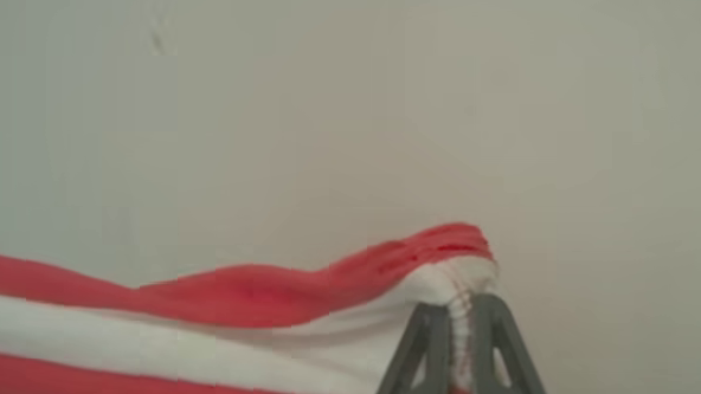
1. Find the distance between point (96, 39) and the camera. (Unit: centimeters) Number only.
44.8
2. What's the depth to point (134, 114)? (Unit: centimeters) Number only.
45.4
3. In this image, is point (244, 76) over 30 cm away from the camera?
yep
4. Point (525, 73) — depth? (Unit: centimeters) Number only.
31.7
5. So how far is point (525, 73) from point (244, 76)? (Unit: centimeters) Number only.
17.9
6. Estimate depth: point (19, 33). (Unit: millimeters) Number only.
478
